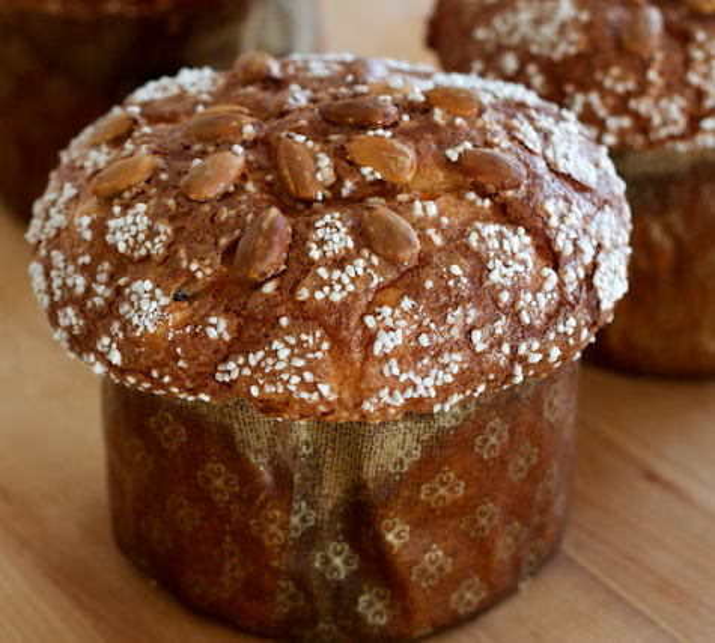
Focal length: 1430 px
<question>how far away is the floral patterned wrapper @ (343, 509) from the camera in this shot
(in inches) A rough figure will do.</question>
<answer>17 inches, roughly.</answer>
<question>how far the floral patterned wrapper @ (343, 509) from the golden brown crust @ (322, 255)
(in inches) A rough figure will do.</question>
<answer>Around 3 inches, point to point.</answer>
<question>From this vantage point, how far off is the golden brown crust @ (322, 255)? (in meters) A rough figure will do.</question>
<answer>Somewhere near 0.39 meters.</answer>
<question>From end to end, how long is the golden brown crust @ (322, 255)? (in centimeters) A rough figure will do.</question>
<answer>About 17 centimeters, I think.</answer>
